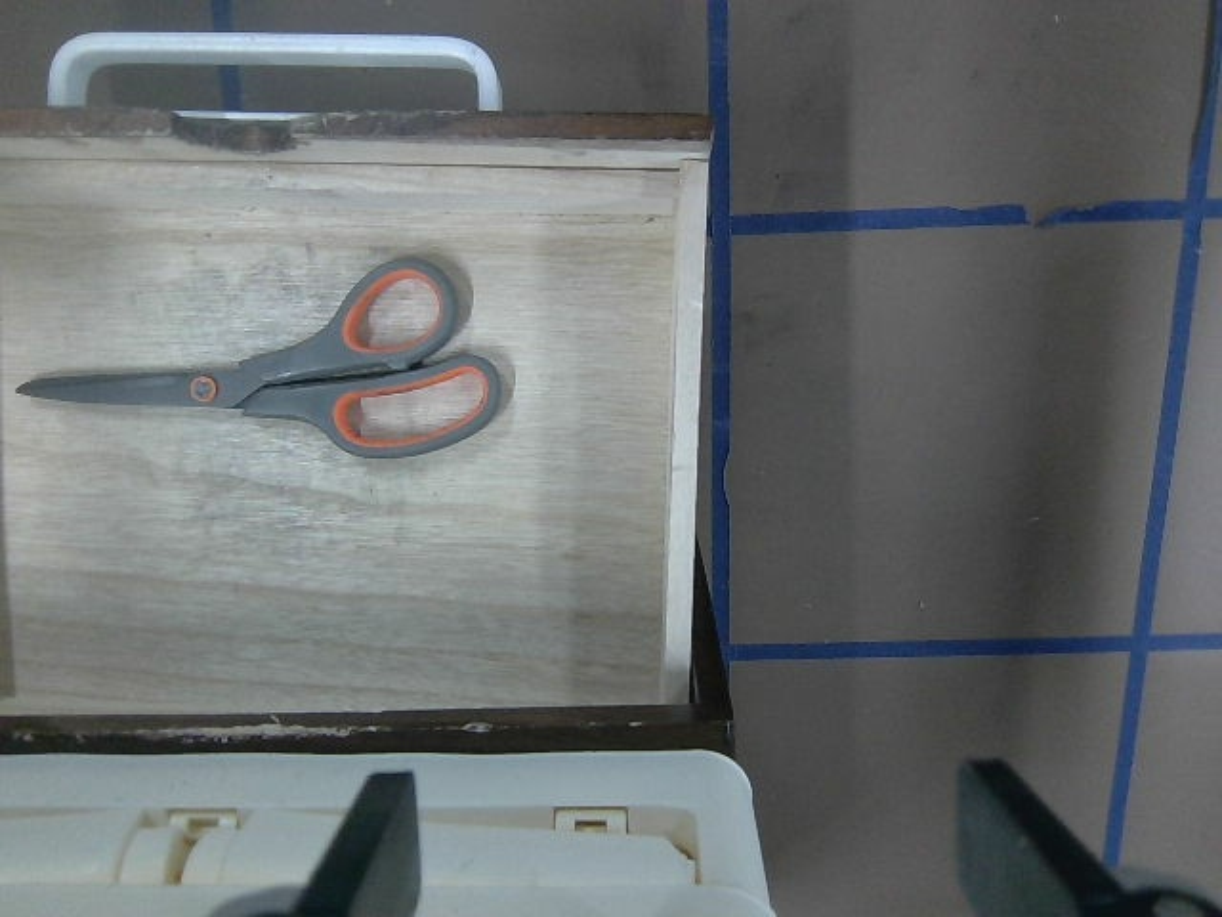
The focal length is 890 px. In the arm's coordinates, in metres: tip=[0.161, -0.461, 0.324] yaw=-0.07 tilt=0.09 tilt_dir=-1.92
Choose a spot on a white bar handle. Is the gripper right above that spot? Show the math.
White bar handle: pixel (90, 52)
Where the gripper would land: (661, 518)
Gap right in the picture ≈ -0.204 m
Gap up in the picture ≈ 0.176 m
Picture right, in the arm's axes = (cos(yaw), sin(yaw)) = (cos(-0.07), sin(-0.07)) = (0.998, -0.070)
Picture up, in the arm's axes = (-sin(yaw), cos(yaw)) = (0.070, 0.998)
Move = gap right * picture right + gap up * picture up = -0.204 * (0.998, -0.070) + 0.176 * (0.070, 0.998) = (-0.191, 0.190) m
New position = tip + move = (0.161, -0.461) + (-0.191, 0.190) = (-0.030, -0.271) m
Distance to move = sqrt((-0.191)^2 + 0.190^2) = 0.269 m
Lined up (within 0.02 m)? 0.269 >= 0.02, so no
